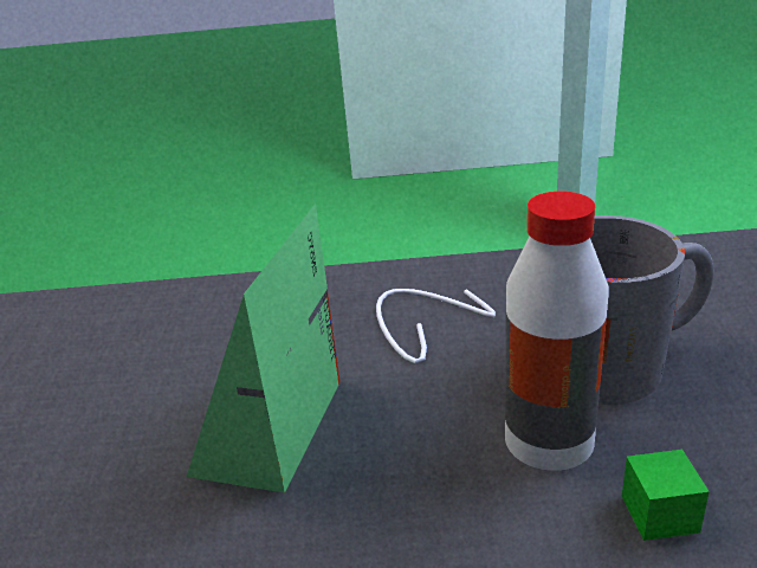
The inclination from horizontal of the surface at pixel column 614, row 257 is 89 degrees.
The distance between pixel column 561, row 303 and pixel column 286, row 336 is 13.7 centimeters.
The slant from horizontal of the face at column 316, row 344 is 90 degrees.
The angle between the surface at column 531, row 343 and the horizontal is 90 degrees.
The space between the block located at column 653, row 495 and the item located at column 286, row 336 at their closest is 17.0 centimeters.
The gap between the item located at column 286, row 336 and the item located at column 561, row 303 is 10.7 centimeters.
